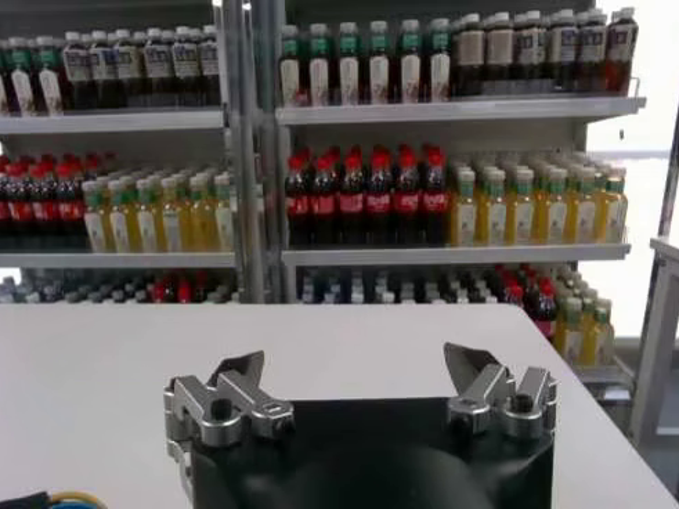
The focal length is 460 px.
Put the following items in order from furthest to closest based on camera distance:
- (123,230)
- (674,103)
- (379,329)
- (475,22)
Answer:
(674,103), (123,230), (475,22), (379,329)

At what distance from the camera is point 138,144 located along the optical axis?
58.54 inches

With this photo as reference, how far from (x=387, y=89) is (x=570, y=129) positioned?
2.157 ft

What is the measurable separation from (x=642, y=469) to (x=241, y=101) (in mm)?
957

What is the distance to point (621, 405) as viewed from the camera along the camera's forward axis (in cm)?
114.6

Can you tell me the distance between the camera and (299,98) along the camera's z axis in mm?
1147

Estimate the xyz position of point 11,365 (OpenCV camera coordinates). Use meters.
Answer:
(-0.384, 0.130, 0.535)

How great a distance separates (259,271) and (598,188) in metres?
0.859

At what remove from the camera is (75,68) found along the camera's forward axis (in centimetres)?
116.9

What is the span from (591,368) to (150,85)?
136.9 centimetres

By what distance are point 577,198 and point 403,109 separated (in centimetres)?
47.8

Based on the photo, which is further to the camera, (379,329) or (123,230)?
(123,230)

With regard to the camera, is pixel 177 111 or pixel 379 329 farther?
pixel 177 111

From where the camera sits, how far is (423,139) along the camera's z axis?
1.425 metres

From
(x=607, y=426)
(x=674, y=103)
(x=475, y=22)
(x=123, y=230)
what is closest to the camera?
(x=607, y=426)

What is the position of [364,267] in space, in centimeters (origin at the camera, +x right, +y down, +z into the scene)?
(7.7, 4.1, 141.5)

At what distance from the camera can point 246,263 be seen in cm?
112.3

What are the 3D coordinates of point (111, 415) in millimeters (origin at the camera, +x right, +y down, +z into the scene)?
(-220, 155, 440)

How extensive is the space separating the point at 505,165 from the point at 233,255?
2.462 feet

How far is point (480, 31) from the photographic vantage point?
1077mm

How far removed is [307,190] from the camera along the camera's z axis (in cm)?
117.8

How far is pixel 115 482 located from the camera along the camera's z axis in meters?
0.359

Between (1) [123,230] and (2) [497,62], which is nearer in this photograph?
(2) [497,62]
